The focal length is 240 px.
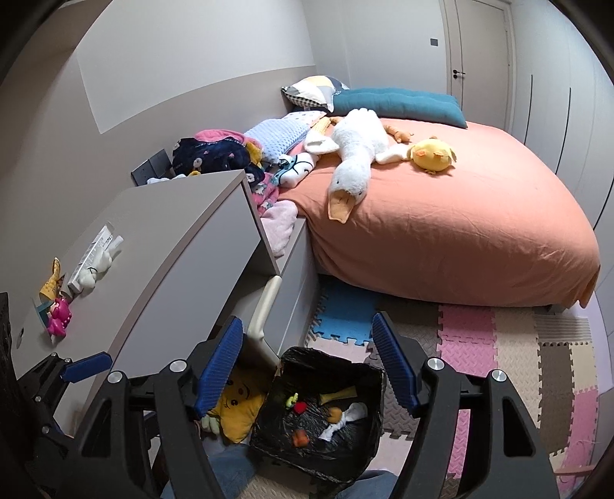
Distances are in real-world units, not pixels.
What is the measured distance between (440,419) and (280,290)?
24.96 inches

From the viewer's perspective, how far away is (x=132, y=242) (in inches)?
13.04

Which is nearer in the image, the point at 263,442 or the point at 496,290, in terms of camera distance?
the point at 263,442

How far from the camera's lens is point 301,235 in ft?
2.595

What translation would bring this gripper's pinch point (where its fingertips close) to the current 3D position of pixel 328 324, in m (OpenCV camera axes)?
(0.090, 0.248, 0.859)

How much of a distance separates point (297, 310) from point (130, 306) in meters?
0.643

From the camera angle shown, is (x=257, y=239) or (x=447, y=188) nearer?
(x=257, y=239)

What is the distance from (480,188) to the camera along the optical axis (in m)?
0.745

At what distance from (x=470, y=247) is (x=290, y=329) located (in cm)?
69.3

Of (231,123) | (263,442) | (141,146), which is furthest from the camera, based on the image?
(231,123)

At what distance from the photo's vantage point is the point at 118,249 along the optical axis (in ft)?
1.071

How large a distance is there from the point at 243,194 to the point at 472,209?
2.466ft

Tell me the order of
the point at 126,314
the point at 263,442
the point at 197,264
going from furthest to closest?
the point at 263,442 > the point at 197,264 > the point at 126,314

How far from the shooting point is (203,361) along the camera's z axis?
7.8 cm

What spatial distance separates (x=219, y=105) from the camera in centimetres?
91.5

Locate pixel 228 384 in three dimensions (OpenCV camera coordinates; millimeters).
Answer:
(-286, 458, 740)

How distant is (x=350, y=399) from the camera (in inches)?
28.32

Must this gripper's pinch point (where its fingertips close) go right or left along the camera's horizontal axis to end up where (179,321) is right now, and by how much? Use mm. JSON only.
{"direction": "left", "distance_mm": 195}

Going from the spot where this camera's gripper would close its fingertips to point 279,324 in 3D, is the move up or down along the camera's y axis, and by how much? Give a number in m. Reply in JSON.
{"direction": "down", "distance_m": 0.159}

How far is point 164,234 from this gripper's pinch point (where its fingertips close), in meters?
0.307

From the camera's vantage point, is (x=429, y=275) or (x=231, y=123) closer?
(x=429, y=275)

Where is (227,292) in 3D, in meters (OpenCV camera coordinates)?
(-0.154, 0.065, 0.436)

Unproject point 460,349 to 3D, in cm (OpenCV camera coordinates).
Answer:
(63.0, 37.4, 76.6)

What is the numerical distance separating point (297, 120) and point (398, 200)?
2.399 feet

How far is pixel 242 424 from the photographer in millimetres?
669

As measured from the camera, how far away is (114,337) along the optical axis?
0.199 m

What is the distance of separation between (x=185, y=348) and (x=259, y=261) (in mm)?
330
